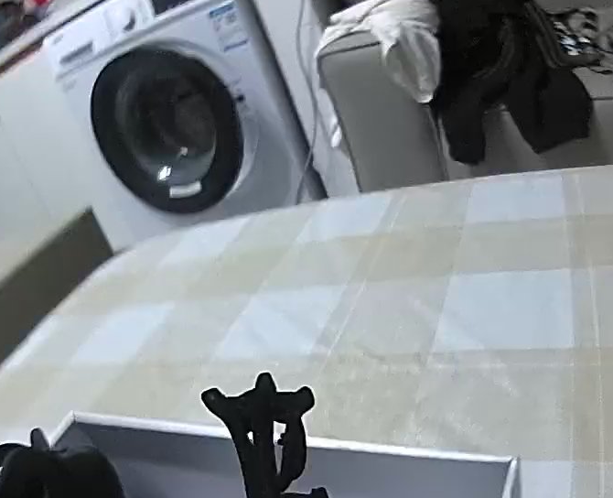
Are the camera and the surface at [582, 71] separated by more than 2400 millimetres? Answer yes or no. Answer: No.
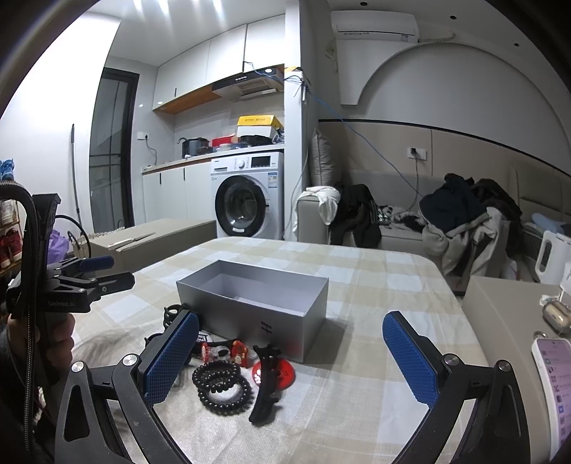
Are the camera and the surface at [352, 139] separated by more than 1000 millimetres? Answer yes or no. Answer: Yes.
